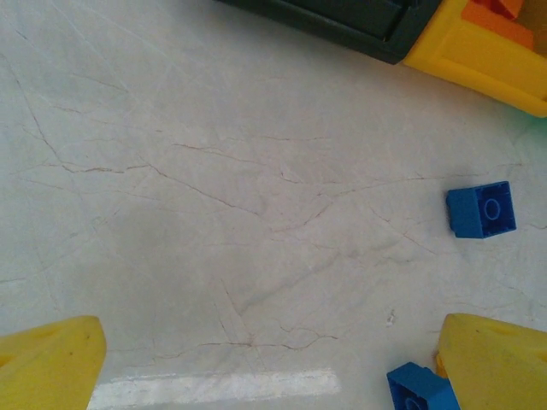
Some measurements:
### Compute the distance from the fingertips to the blue brick at [481, 209].
roughly 6.9 inches

